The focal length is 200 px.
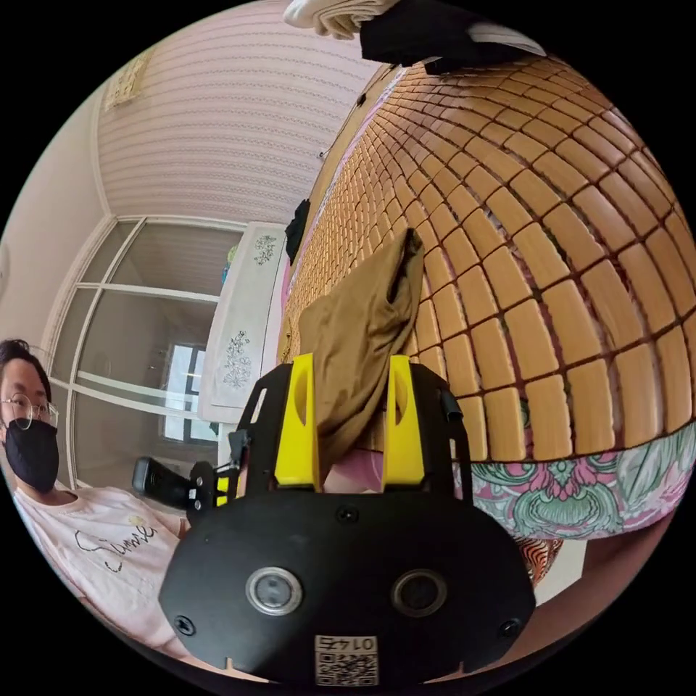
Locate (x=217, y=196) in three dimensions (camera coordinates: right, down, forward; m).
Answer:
(-1.128, -1.359, 1.190)

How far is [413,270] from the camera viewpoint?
6.32 inches

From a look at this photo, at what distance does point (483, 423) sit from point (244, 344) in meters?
1.39

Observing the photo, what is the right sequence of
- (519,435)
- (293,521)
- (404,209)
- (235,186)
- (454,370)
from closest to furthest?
(293,521) < (519,435) < (454,370) < (404,209) < (235,186)

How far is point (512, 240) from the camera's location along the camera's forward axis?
0.273ft

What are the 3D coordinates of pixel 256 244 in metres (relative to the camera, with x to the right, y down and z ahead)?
(-0.786, -0.936, 1.464)

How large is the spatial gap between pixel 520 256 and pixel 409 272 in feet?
0.31

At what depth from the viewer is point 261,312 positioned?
52.63 inches

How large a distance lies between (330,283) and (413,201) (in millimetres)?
259

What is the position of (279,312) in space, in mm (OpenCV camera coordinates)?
(-499, -312, 1378)

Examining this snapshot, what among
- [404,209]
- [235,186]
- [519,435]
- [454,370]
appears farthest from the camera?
[235,186]

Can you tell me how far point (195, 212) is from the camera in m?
1.27

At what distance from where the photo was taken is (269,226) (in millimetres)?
1543

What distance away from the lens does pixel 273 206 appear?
1.40 metres

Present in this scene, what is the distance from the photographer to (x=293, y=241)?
126.3 cm

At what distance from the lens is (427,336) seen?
5.82 inches

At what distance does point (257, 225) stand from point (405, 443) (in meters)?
2.07

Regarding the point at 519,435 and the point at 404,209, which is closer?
the point at 519,435

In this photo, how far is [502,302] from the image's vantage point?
0.09 metres

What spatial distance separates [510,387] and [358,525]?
98 mm

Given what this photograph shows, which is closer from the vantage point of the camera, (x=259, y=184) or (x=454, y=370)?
(x=454, y=370)

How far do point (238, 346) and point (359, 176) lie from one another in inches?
48.12

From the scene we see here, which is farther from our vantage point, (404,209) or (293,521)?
(404,209)
